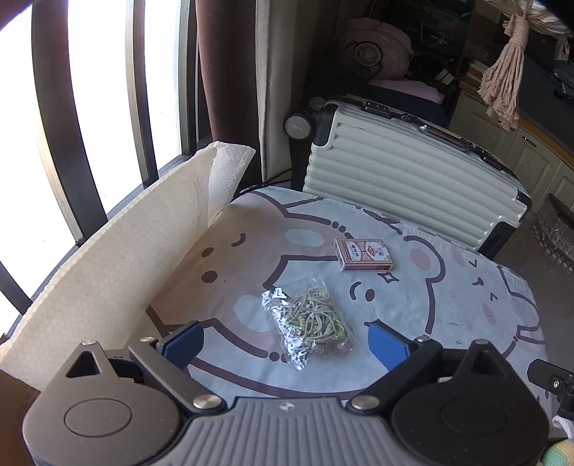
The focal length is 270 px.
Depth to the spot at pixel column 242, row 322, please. ~33.6 centimetres
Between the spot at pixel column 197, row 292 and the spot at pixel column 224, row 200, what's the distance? ~18.3 centimetres
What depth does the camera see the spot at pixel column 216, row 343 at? ~31.4 centimetres
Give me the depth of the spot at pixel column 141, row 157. ~37.5 centimetres
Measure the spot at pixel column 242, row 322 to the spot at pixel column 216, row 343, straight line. ~4.4 centimetres
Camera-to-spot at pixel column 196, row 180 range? ~34.4 centimetres
